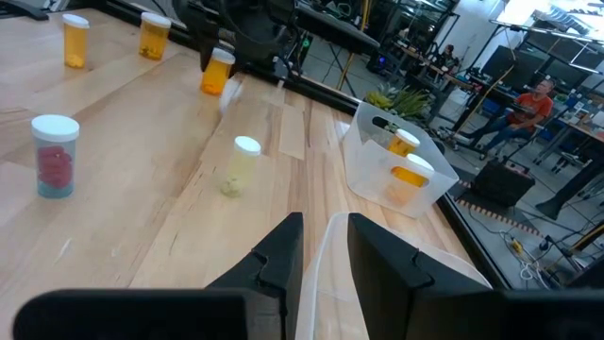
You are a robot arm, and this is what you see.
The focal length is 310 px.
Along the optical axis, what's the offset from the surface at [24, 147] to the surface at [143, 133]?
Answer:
by 3.5 inches
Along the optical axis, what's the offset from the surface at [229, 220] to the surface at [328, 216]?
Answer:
by 2.9 inches
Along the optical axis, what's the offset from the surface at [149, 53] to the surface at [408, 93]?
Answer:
by 6.2 inches
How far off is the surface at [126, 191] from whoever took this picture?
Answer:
I'd say 10.9 inches.
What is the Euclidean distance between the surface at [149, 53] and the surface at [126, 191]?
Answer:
My estimate is 14.1 inches.
